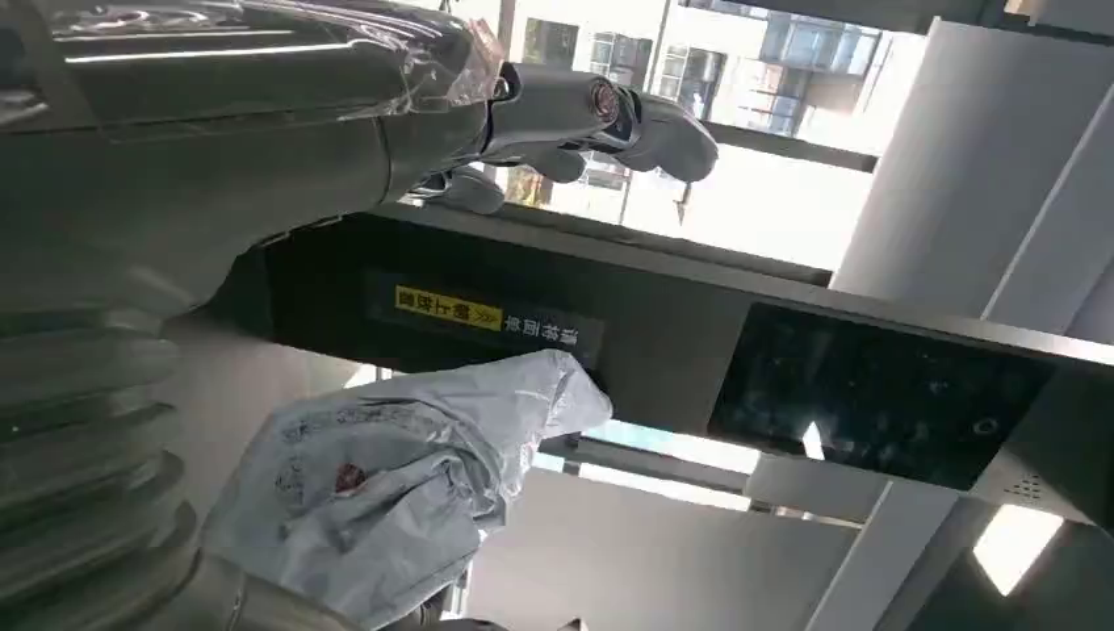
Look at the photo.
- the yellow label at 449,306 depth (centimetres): 48.3
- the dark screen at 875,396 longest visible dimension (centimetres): 22.6
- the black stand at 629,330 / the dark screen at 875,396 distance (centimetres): 20.5
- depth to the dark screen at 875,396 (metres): 0.451
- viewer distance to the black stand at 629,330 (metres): 0.466
